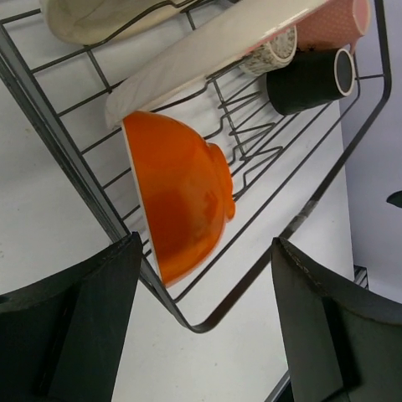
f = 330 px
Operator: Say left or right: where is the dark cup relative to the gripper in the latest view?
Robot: right
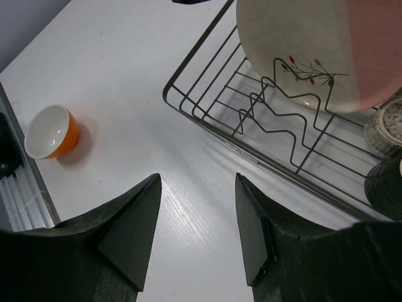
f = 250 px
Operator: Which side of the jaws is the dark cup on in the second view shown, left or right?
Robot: right
